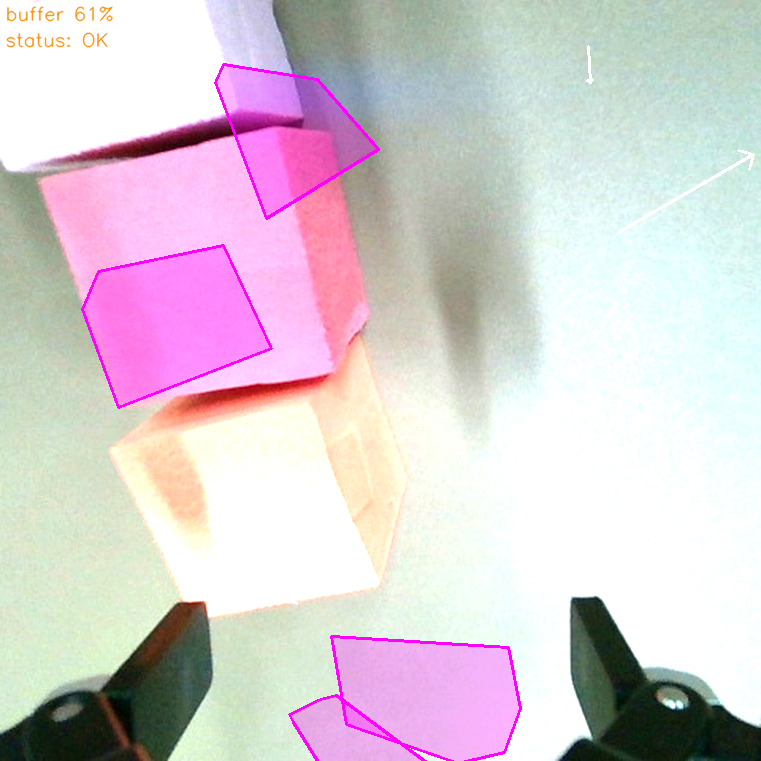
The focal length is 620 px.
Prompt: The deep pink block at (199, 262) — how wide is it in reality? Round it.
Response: 8 centimeters

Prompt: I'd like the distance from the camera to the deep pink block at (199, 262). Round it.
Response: 14 centimeters

